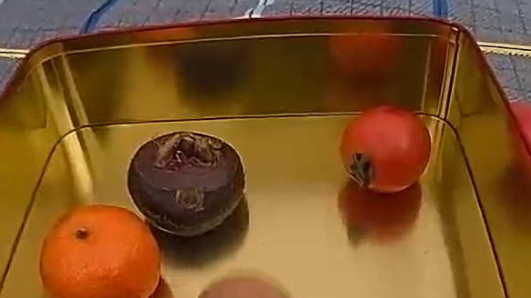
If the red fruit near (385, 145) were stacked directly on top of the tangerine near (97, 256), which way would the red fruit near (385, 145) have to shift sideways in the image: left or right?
left
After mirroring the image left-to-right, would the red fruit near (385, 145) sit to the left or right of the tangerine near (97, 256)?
left
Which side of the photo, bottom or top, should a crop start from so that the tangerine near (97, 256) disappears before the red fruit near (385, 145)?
bottom
